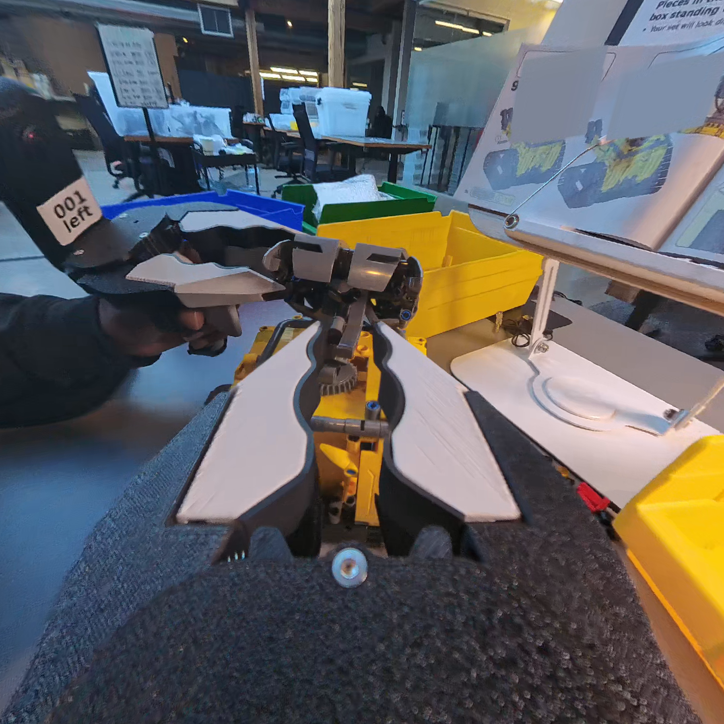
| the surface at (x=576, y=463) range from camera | 11.0 inches |
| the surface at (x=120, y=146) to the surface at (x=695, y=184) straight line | 154.6 inches |
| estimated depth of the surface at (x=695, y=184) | 8.0 inches |
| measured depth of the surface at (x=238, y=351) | 15.1 inches |
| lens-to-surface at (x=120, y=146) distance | 109.6 inches |
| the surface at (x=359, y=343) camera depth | 7.9 inches |
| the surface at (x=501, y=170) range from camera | 11.8 inches |
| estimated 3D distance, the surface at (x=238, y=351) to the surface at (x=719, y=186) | 16.3 inches |
